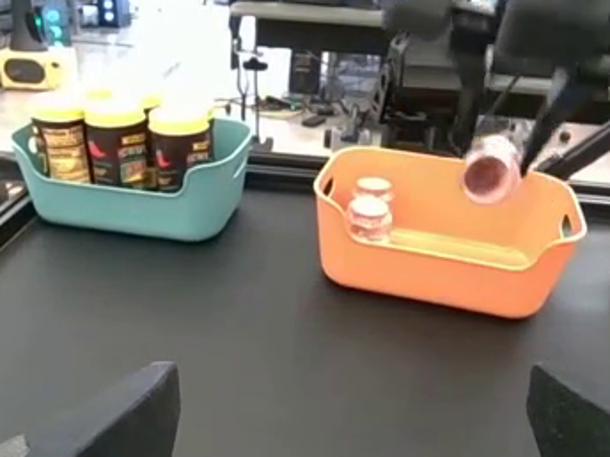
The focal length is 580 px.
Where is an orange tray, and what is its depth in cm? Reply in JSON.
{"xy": [511, 245], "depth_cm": 54.3}
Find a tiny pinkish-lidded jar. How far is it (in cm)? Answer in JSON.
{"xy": [492, 178], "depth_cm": 39.9}
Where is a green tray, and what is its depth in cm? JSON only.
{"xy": [183, 215], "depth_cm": 50.3}
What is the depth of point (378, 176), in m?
0.54
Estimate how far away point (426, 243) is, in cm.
55.1
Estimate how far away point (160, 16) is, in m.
4.80
